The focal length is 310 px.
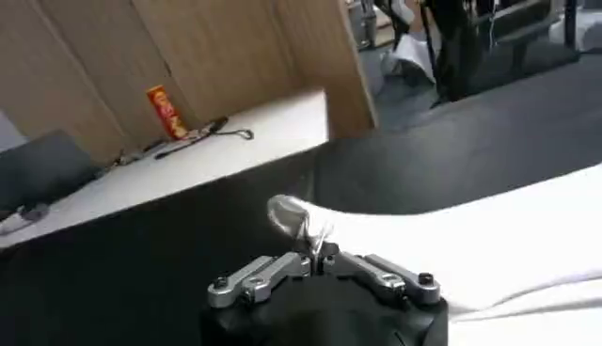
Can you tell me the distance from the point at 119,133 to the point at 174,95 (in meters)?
0.446

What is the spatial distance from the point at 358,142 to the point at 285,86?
915mm

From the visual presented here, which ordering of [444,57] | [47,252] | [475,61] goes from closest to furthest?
[47,252] < [475,61] < [444,57]

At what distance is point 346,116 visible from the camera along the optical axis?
1.154 m

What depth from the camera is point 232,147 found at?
88.1 centimetres

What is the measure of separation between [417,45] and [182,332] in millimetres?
3472

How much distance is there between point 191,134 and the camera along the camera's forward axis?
1.241 meters

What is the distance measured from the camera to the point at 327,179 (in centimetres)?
49.7

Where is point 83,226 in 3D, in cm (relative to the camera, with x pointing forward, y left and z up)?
(78.9, 55.3, -13.6)

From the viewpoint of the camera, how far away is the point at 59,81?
1475 mm

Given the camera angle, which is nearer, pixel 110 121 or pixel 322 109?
pixel 322 109

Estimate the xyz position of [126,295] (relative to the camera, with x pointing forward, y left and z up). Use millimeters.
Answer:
(445, 249, -177)

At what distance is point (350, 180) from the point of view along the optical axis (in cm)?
46.8

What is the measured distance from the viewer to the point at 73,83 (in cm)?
148.1

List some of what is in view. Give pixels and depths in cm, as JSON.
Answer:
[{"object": "T-shirt", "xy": [489, 235], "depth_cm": 25.0}]

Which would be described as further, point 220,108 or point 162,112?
point 220,108

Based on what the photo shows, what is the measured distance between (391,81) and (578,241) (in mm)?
3649

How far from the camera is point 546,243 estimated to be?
9.32 inches
